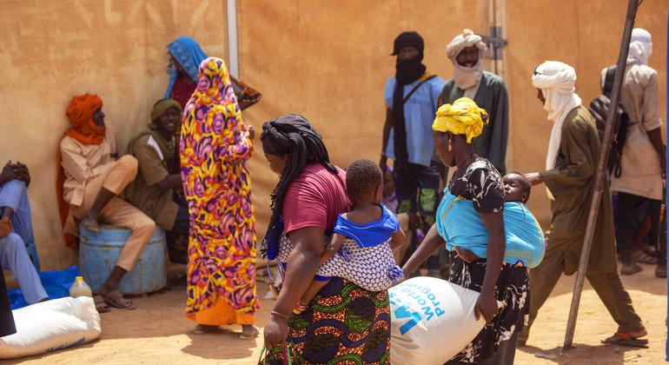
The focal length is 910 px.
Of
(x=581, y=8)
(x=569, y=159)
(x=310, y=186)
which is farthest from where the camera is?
(x=581, y=8)

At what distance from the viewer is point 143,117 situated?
8.32 meters

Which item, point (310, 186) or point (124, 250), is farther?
point (124, 250)

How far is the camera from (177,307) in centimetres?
777

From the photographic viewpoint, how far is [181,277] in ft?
28.3

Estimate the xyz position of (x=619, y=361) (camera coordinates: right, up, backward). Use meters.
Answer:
(1.85, -1.16, -5.89)

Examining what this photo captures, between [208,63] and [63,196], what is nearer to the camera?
[208,63]

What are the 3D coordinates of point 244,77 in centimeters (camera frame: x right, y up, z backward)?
(-86, 100, -865)

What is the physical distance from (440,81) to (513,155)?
1.90m

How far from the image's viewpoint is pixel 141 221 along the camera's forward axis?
25.4 ft

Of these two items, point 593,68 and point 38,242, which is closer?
point 38,242

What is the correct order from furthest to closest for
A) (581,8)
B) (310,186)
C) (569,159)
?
(581,8), (569,159), (310,186)

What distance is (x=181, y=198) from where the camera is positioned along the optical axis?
27.3 ft

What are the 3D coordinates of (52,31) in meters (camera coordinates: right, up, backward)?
(-2.42, 1.30, -7.82)

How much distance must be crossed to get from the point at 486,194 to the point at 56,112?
16.2 ft

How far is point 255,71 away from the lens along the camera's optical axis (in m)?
8.71

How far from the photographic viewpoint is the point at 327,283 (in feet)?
11.6

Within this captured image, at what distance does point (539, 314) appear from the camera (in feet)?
23.9

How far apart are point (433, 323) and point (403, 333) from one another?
140 millimetres

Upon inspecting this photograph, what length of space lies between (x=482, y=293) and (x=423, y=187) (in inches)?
164

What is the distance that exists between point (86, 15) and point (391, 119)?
2866 millimetres

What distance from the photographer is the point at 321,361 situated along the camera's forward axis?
3.56 metres

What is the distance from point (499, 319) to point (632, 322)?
2.21m
